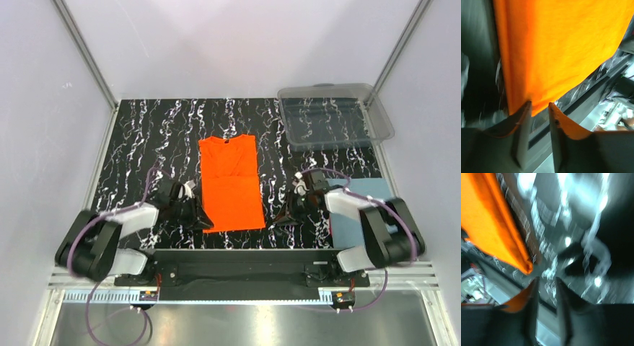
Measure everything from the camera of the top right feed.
What is the separation between the fingertips and the shirt at [562, 44]?
Answer: 6.5 centimetres
